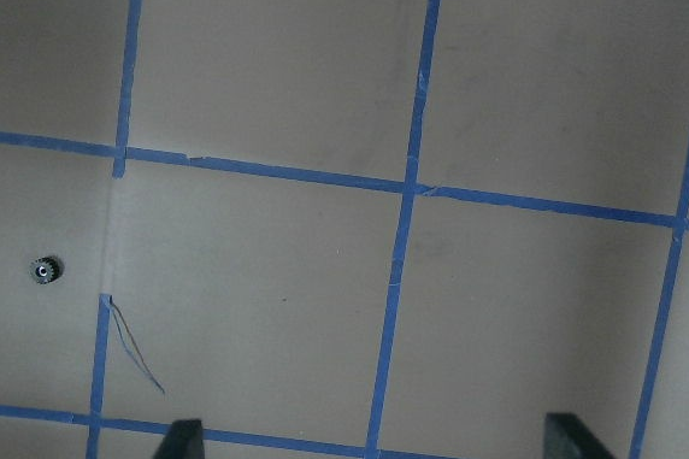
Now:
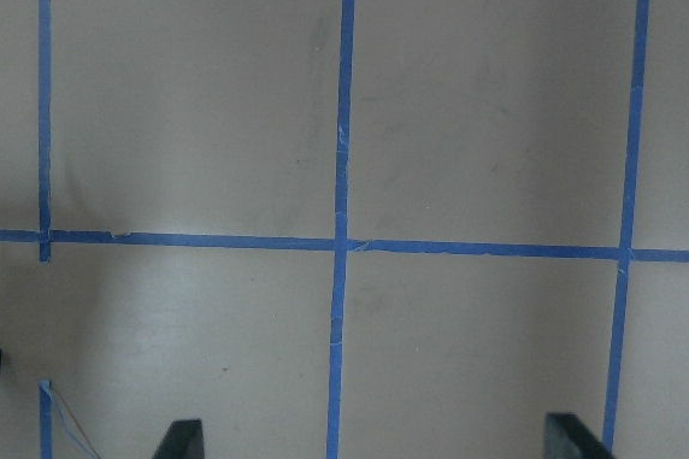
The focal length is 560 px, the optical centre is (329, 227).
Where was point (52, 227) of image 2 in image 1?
[128, 143]
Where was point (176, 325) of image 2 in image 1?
[240, 252]
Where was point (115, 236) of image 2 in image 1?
[190, 159]
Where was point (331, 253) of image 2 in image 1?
[399, 195]
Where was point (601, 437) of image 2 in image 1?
[639, 399]
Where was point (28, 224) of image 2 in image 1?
[105, 139]
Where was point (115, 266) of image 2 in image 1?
[186, 189]
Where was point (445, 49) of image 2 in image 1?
[529, 7]
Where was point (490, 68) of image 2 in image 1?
[572, 29]
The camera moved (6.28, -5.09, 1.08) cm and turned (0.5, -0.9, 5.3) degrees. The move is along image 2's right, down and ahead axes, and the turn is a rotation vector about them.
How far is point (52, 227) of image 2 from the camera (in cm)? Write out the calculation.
Same point in image 1: (128, 143)
Lens distortion: small
Without the rotation = (128, 143) rotated by (-0.5, 0.9, -5.3) degrees = (131, 167)
Parallax in x = 131 - 52 = 79 px
Pixels from centre = 131 - 329 = -198 px
Depth = (focal length * move right - pixels from centre * move ahead) / parallax = (560 * 6.28 - (-198) * 1.08) / 79 = (3516.8 - (-213.84)) / 79 = 3730.64 / 79 = 47.2 cm
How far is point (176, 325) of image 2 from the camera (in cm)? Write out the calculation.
Same point in image 1: (240, 252)
Lens distortion: small
Without the rotation = (240, 252) rotated by (-0.5, 0.9, -5.3) degrees = (252, 265)
Parallax in x = 252 - 176 = 76 px
Pixels from centre = 252 - 329 = -77 px
Depth = (focal length * move right - pixels from centre * move ahead) / parallax = (560 * 6.28 - (-77) * 1.08) / 76 = (3516.8 - (-83.16)) / 76 = 3599.96 / 76 = 47.4 cm
